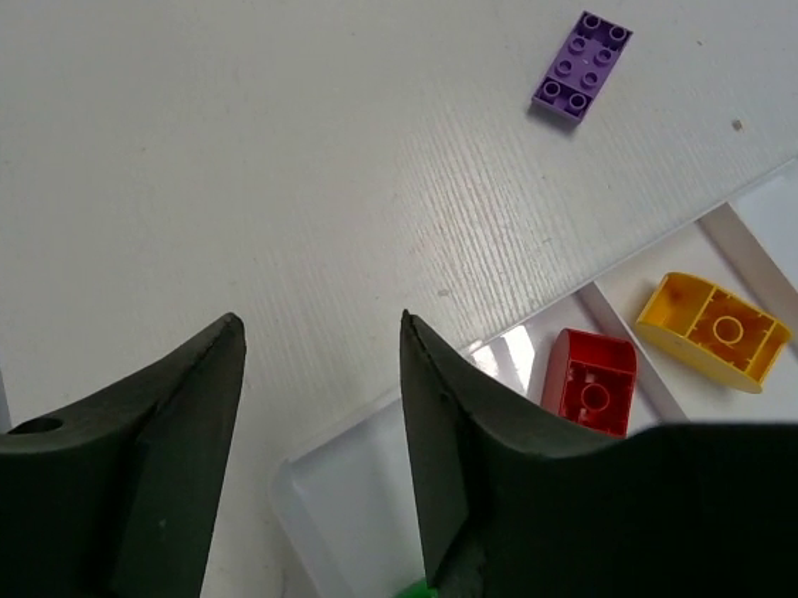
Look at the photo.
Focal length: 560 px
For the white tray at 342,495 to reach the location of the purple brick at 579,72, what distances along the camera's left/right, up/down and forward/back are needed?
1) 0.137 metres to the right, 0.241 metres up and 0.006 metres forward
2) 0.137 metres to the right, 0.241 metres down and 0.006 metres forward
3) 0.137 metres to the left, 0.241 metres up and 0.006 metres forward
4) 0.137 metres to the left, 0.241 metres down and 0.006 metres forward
1
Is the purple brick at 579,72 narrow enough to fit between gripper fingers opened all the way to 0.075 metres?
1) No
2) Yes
2
